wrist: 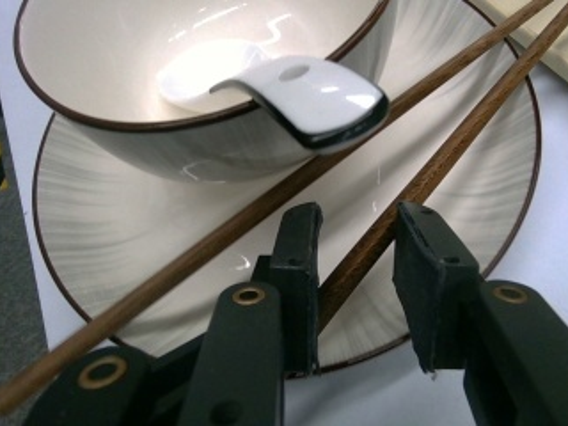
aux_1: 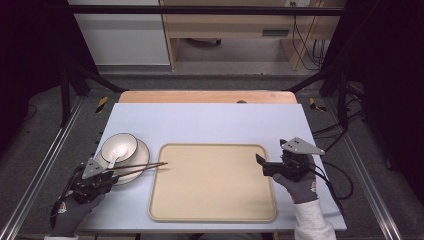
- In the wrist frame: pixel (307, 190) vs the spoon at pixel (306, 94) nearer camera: The spoon at pixel (306, 94)
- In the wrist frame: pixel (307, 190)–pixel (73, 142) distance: 9.8 cm
